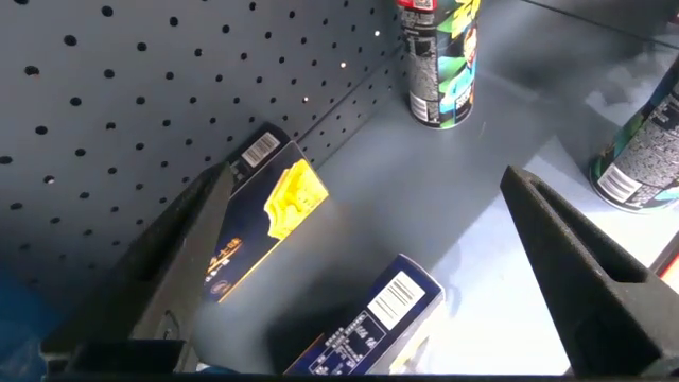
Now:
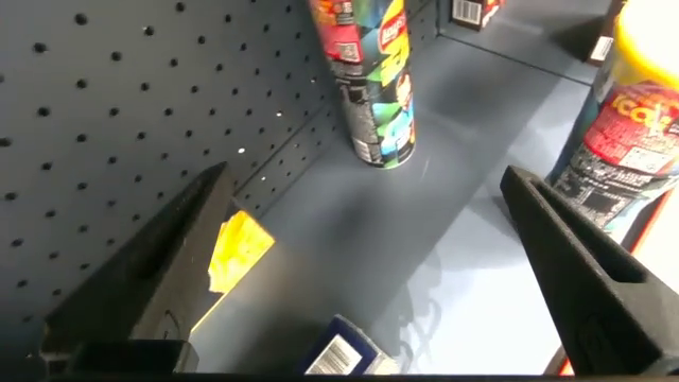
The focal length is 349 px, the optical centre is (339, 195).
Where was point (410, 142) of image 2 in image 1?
[468, 102]
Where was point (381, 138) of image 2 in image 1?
[441, 95]
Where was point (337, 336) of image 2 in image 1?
[401, 273]
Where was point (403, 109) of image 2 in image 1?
[467, 66]
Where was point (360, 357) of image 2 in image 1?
[423, 292]
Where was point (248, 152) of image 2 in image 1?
[310, 104]
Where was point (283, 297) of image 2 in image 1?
[336, 246]
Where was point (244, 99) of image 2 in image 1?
[311, 49]
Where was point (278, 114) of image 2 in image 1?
[342, 64]
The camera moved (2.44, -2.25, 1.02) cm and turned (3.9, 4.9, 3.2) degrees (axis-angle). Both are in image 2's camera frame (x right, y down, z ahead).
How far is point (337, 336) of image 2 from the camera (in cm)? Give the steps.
In image 1: (401, 273)
Lens distortion: small
Without the rotation = (401, 273) rotated by (-3.9, -4.9, -3.2) degrees = (376, 294)
Shift in y = 294 - 336 = -42 px
Pixels from centre = 294 - 195 = 99 px
Depth = (focal length · move down - pixels from centre · move ahead) / shift = (349 · (-2.25) - 99 · 1.02) / (-42) = (-785.25 - 100.98) / (-42) = -886.23 / (-42) = 21.1 cm
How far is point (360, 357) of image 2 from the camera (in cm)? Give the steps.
In image 1: (423, 292)
Lens distortion: small
Without the rotation = (423, 292) rotated by (-3.9, -4.9, -3.2) degrees = (399, 312)
Shift in y = 312 - 357 = -45 px
Pixels from centre = 312 - 195 = 117 px
Depth = (focal length · move down - pixels from centre · move ahead) / shift = (349 · (-2.25) - 117 · 1.02) / (-45) = (-785.25 - 119.34) / (-45) = -904.59 / (-45) = 20.1 cm
